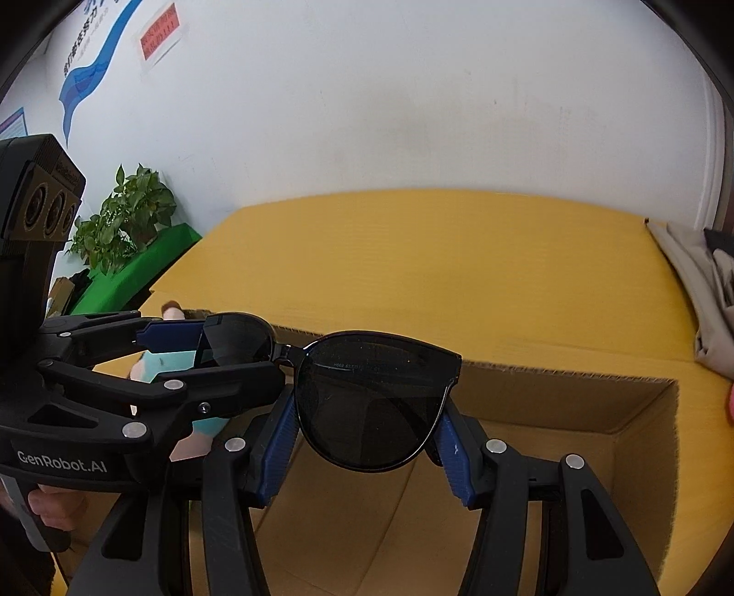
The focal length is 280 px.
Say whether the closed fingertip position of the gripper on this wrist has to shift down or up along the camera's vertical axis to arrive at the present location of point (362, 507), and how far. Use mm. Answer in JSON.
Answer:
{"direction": "down", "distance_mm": 104}

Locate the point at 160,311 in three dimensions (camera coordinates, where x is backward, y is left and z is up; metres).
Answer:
(-0.459, 0.406, 0.010)

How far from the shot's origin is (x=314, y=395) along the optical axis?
0.345 ft

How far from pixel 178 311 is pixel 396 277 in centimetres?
26.3

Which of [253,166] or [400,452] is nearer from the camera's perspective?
[400,452]

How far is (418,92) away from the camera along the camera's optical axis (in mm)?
406

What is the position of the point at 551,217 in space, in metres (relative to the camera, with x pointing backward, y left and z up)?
(-0.396, -0.334, 0.177)

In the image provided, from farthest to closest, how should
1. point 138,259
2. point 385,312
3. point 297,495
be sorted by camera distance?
point 138,259
point 385,312
point 297,495

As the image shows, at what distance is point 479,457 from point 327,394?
6.0cm

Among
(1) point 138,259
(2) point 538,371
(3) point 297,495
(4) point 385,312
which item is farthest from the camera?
(1) point 138,259

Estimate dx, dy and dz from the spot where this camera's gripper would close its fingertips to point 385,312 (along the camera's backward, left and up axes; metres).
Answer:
(-0.193, -0.025, 0.041)

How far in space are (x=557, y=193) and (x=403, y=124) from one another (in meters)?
0.348

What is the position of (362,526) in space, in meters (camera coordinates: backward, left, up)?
(-0.162, 0.000, -0.151)

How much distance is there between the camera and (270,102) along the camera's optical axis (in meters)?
0.503

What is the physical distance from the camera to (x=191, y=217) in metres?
0.908

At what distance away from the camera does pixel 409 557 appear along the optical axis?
0.139m

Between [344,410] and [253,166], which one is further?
[253,166]

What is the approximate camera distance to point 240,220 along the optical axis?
70.7 cm

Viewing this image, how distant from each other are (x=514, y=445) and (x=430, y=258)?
0.269 meters

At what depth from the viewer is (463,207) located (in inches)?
18.46

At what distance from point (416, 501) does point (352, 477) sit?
53 millimetres

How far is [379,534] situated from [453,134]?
24.15 inches

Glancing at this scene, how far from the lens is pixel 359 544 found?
152 millimetres

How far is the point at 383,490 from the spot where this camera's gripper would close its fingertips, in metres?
0.106

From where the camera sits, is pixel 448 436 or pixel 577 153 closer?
pixel 448 436

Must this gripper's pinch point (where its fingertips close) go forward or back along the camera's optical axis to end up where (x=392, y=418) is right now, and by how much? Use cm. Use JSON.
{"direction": "back", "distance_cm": 3.2}

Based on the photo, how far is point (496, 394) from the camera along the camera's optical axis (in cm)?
16.2
